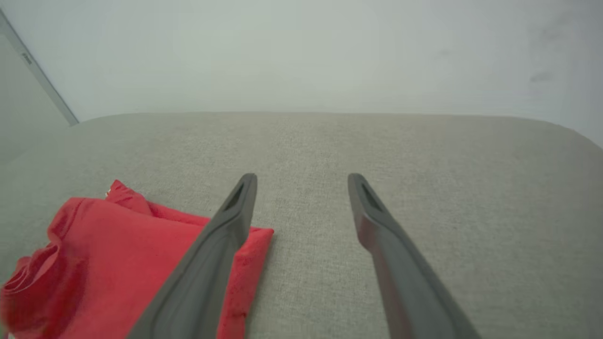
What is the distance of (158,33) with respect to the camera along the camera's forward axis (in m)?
0.579

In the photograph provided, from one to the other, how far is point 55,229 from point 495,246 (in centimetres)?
40.7

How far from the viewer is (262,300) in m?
0.185

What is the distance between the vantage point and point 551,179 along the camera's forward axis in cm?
25.6

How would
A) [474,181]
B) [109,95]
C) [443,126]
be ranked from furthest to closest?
[109,95] → [443,126] → [474,181]

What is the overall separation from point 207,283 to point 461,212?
253 mm

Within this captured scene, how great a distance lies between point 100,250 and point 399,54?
592 millimetres

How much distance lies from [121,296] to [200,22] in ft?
1.937

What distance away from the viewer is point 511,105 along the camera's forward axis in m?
0.509

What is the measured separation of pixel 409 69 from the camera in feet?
1.682

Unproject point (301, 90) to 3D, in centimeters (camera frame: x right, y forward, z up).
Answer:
(0.2, 59.5, 20.0)

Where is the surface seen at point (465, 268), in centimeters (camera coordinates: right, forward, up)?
(13.8, 18.8, -8.5)

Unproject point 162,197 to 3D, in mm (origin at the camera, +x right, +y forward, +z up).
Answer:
(-172, 283, -38)

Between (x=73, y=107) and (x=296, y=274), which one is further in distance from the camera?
(x=73, y=107)

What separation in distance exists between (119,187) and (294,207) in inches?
7.64

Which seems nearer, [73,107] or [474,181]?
[474,181]

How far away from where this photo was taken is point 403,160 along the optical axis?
30.1 centimetres

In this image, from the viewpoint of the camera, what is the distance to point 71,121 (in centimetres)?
85.0

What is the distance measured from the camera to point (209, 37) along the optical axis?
55.9 cm

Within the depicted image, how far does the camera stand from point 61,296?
6.54 inches

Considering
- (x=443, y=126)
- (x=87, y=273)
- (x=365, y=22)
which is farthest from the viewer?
(x=365, y=22)

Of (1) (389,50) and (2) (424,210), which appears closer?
(2) (424,210)

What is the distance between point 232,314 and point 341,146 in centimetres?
24.6
